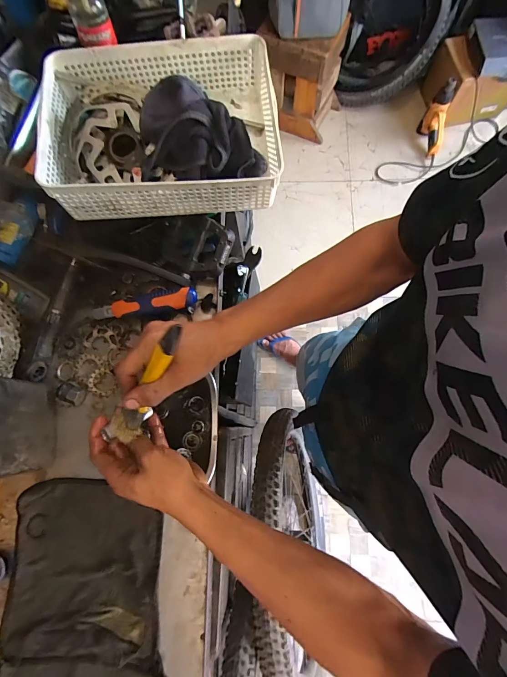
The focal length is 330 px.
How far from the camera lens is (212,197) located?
0.48 m

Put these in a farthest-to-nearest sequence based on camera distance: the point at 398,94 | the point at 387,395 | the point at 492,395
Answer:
the point at 398,94, the point at 387,395, the point at 492,395

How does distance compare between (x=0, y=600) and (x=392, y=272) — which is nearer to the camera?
(x=392, y=272)

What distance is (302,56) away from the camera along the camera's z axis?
4.275ft

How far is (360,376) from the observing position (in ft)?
1.26

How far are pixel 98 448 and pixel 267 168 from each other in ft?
1.51

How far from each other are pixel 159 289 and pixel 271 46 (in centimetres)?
129.8

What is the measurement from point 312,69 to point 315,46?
3.13 inches

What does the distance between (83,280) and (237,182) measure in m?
0.33

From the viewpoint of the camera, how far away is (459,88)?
4.519 ft

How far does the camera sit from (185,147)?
46.2 centimetres

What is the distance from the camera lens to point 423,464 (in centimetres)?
23.1

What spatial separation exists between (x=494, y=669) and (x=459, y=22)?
7.171ft

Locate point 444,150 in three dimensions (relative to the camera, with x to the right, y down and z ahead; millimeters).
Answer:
(891, -878, 1562)

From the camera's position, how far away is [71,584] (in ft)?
1.57

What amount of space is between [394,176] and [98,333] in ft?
5.11

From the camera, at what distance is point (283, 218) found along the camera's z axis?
4.916 ft

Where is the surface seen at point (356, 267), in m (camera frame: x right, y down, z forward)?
(0.116, -0.081, 0.379)

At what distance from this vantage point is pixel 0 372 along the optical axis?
49.4 cm

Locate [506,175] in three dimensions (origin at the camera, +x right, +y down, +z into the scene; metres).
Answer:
(0.153, -0.098, 0.202)

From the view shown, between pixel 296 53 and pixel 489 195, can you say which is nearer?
pixel 489 195

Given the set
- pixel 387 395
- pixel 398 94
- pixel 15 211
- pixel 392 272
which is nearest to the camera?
pixel 387 395

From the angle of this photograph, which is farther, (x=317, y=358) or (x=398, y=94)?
(x=398, y=94)
